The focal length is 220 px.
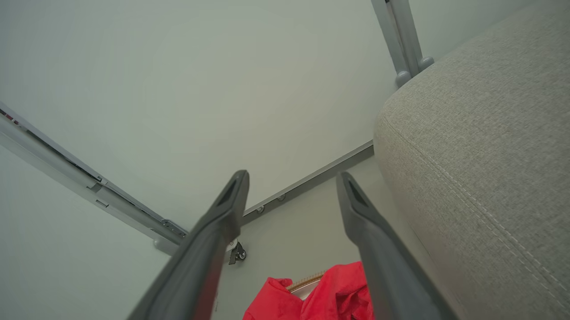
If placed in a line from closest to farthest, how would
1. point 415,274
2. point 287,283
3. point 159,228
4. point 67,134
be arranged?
point 415,274 → point 287,283 → point 67,134 → point 159,228

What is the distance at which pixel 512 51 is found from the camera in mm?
252

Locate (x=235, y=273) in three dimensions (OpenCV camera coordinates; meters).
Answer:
(-0.172, 0.405, 0.766)

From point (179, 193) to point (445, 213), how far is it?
787mm

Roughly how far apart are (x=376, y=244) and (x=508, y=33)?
15.91 inches

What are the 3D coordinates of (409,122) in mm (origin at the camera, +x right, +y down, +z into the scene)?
(179, -54, 312)

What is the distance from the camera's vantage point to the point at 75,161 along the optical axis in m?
0.66

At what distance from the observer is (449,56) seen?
343 millimetres

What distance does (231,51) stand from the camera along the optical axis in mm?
554

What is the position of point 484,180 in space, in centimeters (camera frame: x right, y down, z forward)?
(18.6, 2.0, 19.7)

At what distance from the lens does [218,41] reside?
0.54 metres

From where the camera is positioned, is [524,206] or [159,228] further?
[159,228]

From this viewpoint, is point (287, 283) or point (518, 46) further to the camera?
point (287, 283)

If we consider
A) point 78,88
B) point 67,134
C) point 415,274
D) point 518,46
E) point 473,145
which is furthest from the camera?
point 67,134

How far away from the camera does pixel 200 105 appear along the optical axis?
0.62m

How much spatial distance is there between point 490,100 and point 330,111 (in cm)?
44.6

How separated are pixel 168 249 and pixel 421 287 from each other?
2.826 feet

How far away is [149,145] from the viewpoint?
2.216 feet

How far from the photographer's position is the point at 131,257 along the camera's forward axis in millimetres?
641

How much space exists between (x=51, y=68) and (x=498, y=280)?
3.003 feet

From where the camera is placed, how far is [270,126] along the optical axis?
0.67 meters

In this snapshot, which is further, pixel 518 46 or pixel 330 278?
pixel 330 278

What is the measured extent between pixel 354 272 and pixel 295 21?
56.1 cm
